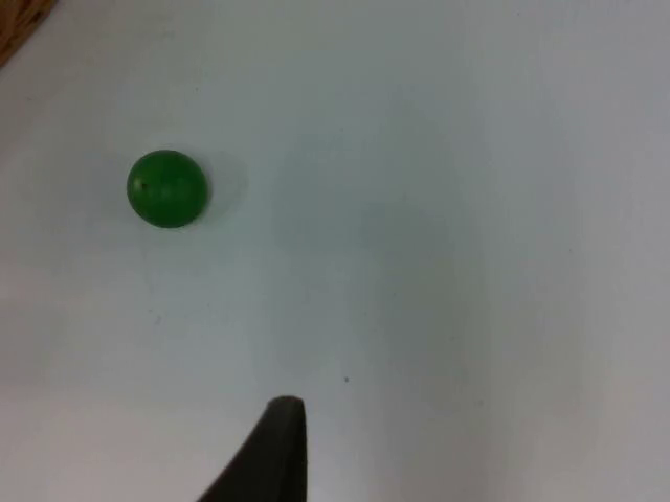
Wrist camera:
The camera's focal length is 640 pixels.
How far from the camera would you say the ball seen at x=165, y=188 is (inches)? 13.8
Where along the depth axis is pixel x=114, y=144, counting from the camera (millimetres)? 400
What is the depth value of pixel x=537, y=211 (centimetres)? 37.9
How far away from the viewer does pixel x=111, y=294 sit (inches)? 14.8
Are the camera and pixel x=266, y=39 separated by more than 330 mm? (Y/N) Y
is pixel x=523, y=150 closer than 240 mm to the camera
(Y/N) N
